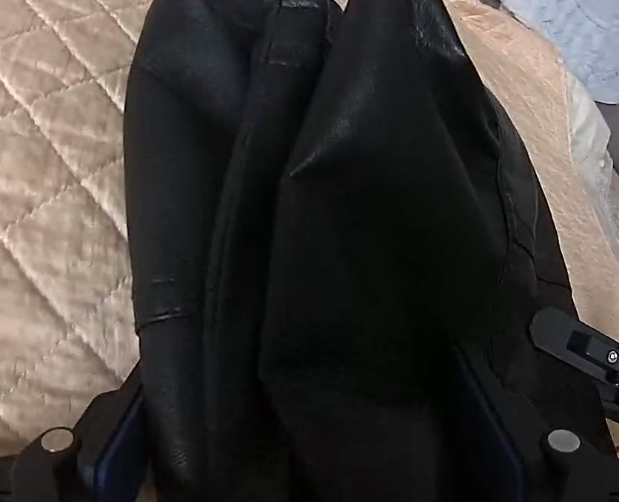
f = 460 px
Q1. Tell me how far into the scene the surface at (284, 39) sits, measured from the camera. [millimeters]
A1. 116

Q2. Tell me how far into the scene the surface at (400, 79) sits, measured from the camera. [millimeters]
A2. 98

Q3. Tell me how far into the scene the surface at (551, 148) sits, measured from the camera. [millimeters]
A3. 500

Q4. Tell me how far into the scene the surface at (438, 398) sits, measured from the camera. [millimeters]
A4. 104

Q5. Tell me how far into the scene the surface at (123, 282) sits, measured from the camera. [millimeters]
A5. 112

